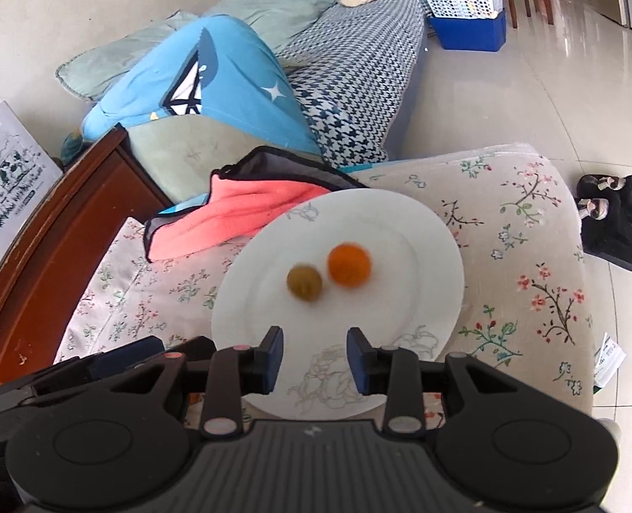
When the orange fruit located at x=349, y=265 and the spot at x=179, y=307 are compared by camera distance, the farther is the spot at x=179, y=307.
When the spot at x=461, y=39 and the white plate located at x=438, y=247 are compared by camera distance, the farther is the spot at x=461, y=39.
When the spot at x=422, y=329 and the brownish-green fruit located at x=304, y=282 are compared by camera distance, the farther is the brownish-green fruit located at x=304, y=282.
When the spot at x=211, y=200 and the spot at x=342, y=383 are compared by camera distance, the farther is the spot at x=211, y=200.
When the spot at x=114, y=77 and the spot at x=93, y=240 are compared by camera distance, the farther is the spot at x=114, y=77.
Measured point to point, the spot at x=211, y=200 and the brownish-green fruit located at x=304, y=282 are 22.9 centimeters apart.
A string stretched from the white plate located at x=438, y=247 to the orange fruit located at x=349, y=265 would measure 6.7 centimeters.
